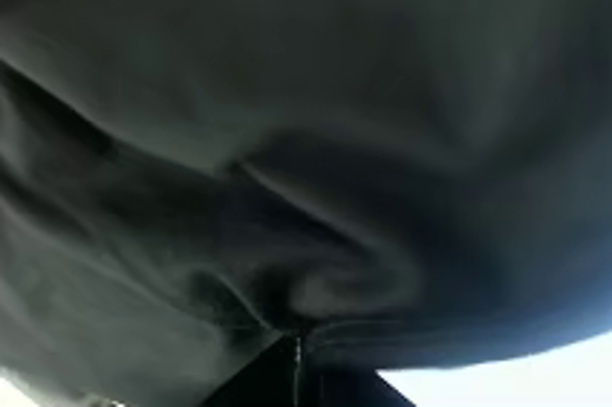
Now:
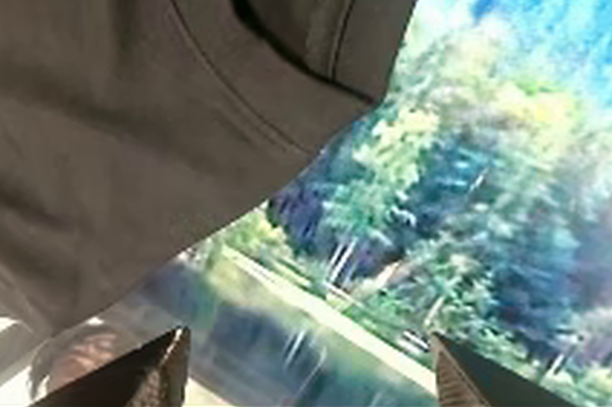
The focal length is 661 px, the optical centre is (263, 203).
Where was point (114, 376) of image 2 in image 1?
on the gripper
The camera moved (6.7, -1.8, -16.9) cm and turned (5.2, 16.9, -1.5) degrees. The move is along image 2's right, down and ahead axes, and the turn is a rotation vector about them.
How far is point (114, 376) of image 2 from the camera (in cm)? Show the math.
Same point in image 1: it moves with the camera, so can't triangulate
Estimated depth ≈ 12.9 cm
